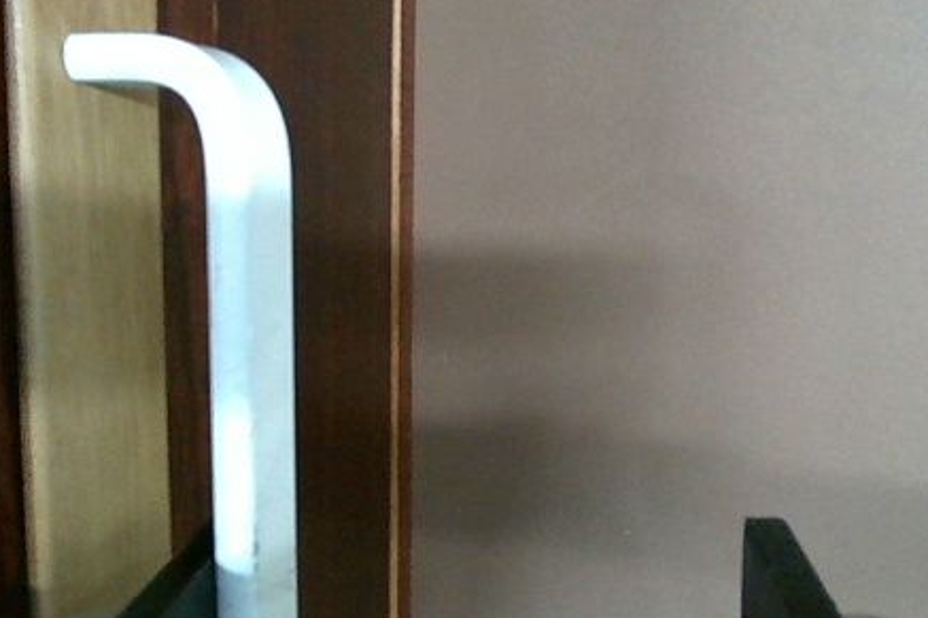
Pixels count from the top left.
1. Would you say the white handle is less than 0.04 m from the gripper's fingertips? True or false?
False.
